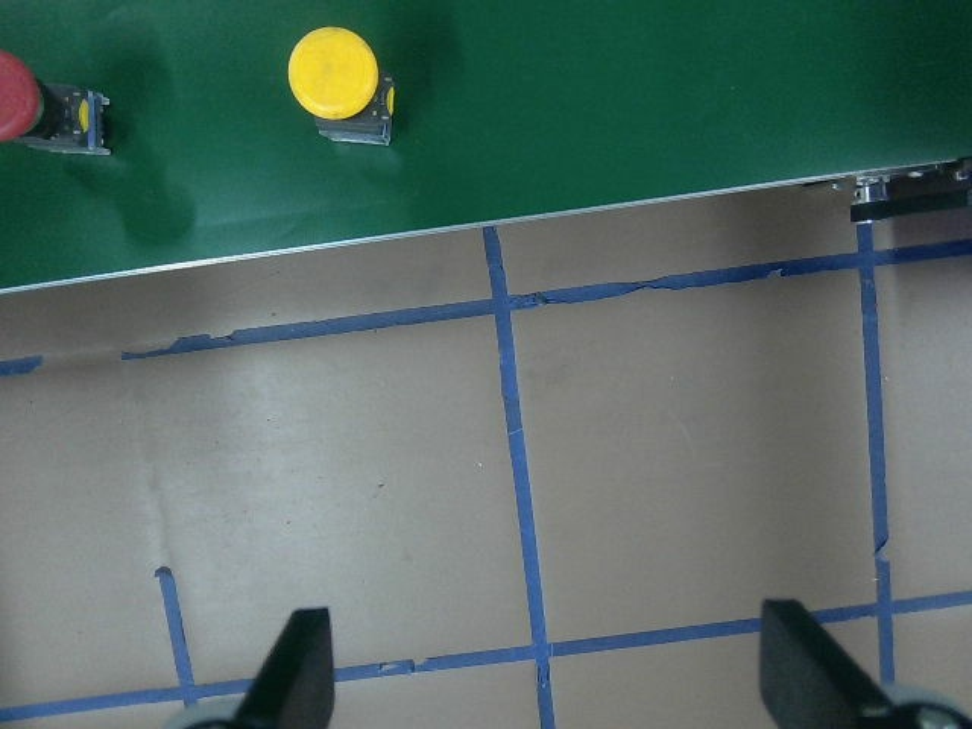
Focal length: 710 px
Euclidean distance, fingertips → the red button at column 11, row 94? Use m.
around 0.324 metres
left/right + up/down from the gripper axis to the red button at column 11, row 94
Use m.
0.225 metres left; 0.160 metres up
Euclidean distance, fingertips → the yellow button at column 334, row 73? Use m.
around 0.266 metres
